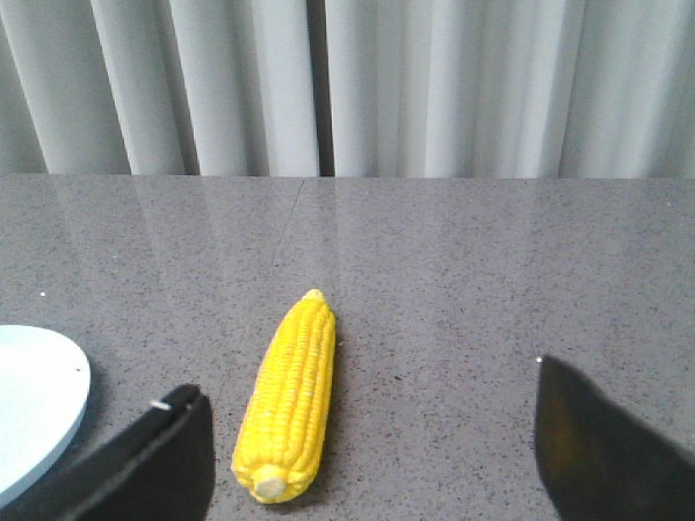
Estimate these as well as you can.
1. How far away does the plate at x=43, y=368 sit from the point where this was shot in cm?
That's 41.7 centimetres.
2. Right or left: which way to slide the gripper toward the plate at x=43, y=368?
Left for the plate at x=43, y=368.
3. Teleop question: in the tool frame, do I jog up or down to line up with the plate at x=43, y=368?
You'd move down.
